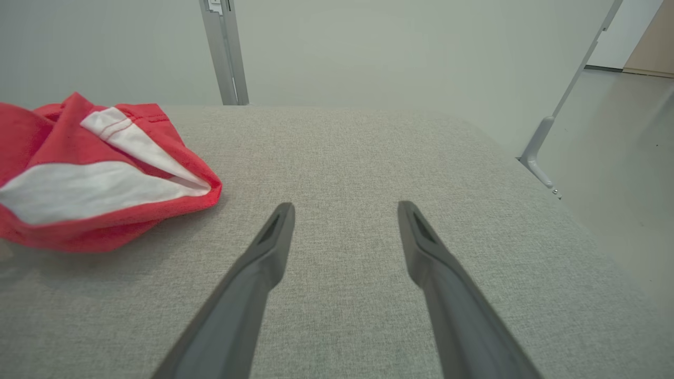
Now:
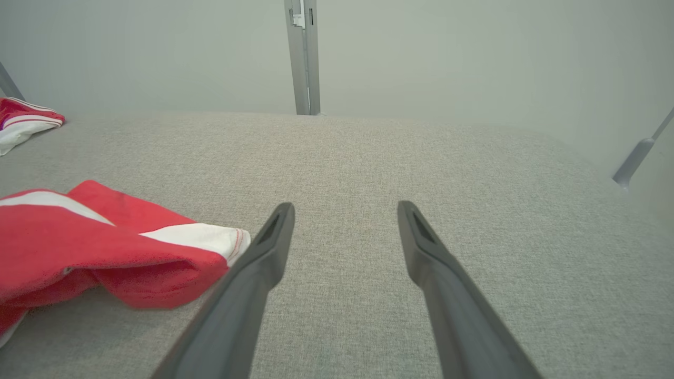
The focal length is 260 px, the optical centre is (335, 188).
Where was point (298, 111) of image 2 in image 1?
[224, 102]
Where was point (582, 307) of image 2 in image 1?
[466, 264]
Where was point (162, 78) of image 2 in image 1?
[62, 71]
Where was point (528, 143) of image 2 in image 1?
[435, 124]
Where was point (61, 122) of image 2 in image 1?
out of view
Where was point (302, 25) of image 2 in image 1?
[219, 11]
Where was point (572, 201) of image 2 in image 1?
[467, 173]
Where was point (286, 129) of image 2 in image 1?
[198, 121]
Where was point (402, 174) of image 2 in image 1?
[315, 159]
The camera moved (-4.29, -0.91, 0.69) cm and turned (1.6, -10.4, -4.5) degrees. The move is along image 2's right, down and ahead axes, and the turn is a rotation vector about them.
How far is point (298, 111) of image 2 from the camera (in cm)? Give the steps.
In image 1: (224, 102)
Lens distortion: small
Corrected for the turn = (224, 102) rotated by (-1.6, 10.4, 4.5) degrees = (283, 108)
Disparity in x = 283 − 298 = -15 px
Pixels from centre = 283 − 335 = -52 px
Depth = (focal length × move right − pixels from centre × move ahead) ÷ disparity = (260 × (-4.29) − (-52) × 0.69) ÷ (-15) = (-1115.4 − (-35.88)) ÷ (-15) = -1079.52 ÷ (-15) = 72.0 cm
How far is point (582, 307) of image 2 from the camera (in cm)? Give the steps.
In image 1: (466, 264)
Lens distortion: too large to triangulate
Depth by eye ≈ 18.5 cm
